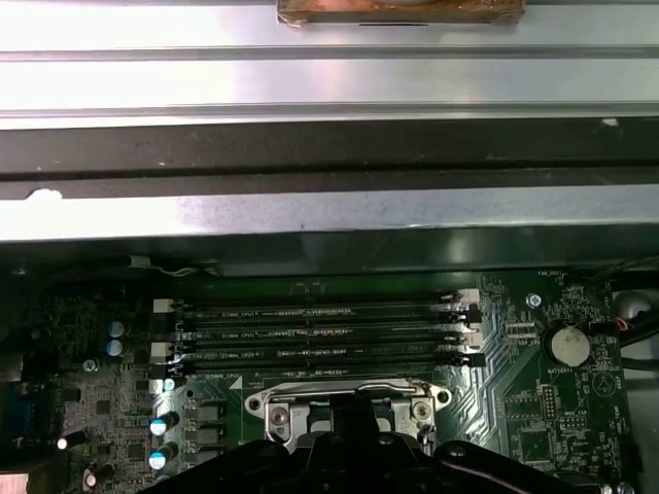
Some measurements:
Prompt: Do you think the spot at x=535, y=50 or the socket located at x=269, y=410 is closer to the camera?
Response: socket located at x=269, y=410

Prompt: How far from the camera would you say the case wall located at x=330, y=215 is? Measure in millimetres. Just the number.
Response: 66

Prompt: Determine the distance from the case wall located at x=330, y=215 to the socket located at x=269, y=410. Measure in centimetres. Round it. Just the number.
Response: 16

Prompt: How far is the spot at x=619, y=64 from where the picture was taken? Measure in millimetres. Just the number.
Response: 260

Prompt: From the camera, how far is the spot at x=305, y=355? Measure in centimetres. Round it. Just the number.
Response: 21

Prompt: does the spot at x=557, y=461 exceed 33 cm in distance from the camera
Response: no

